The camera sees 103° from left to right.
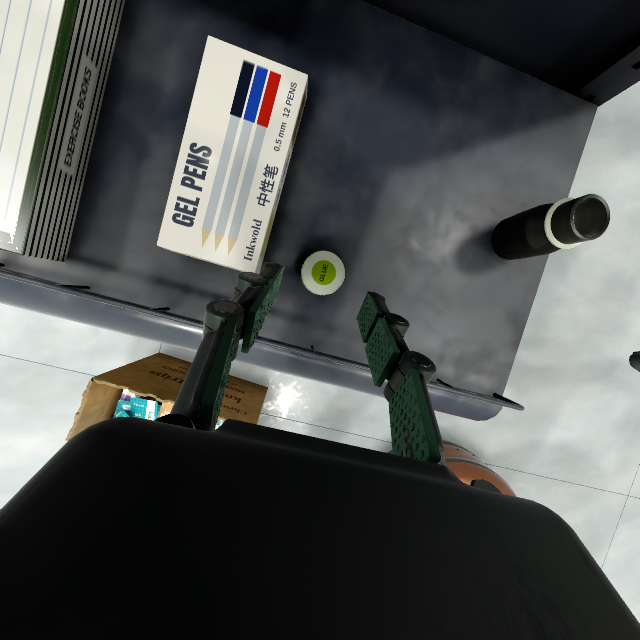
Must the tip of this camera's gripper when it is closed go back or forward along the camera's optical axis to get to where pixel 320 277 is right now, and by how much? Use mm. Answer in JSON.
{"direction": "forward", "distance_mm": 43}

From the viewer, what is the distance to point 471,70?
0.23m

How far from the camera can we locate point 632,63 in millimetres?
205

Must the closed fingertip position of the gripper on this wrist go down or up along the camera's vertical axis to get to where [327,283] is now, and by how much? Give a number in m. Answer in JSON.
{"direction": "up", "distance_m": 0.021}

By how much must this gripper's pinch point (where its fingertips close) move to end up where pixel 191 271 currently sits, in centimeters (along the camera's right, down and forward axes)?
(-11.0, -3.1, 4.6)

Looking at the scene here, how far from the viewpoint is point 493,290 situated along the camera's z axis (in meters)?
0.25

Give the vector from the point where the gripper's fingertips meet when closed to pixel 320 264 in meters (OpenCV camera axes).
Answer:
(-0.001, -0.036, 0.043)

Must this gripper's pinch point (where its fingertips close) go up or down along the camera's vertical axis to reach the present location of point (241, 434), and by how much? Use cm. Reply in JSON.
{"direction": "down", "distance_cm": 3.2}

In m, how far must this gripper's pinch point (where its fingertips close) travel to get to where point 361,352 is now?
0.09

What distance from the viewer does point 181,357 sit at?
780 mm

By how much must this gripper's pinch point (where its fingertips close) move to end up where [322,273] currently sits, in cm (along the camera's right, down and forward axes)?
(0.1, -2.9, 4.3)

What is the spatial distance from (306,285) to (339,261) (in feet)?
0.11

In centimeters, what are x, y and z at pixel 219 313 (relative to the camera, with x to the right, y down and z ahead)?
(-4.1, -0.3, 10.3)

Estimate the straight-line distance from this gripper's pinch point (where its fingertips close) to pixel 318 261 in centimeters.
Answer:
5.7

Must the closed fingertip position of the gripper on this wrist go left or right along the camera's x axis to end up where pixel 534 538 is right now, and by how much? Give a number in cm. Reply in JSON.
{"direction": "right", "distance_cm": 3.6}

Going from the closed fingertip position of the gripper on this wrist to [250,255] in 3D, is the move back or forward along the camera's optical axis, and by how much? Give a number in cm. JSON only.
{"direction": "forward", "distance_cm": 2.9}

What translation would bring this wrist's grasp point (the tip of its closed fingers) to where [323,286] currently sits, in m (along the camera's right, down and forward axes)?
(0.002, -0.018, 0.044)

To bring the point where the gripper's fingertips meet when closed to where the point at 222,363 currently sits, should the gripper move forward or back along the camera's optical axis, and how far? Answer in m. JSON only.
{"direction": "back", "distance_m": 0.088}

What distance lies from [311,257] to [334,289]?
3.3cm

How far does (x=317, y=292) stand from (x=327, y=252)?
1.34 inches
